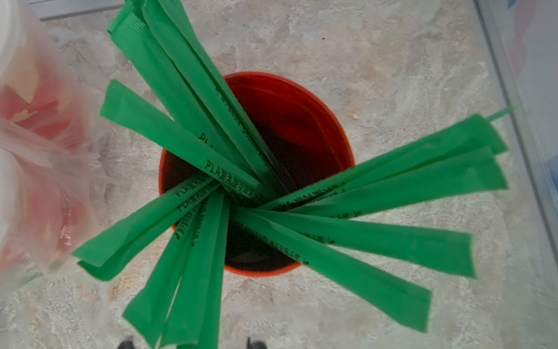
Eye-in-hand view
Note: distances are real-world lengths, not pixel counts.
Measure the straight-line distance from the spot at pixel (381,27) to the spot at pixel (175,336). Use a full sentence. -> The vector from the spot at pixel (381,27) to the spot at pixel (175,336) has a length of 14.0 in.
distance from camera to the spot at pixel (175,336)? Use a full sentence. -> Measured from the camera, the spot at pixel (175,336) is 4.4 in away.
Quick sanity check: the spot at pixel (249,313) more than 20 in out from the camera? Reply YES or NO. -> NO.
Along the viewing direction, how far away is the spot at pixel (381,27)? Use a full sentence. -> The spot at pixel (381,27) has a depth from the camera of 15.1 in.
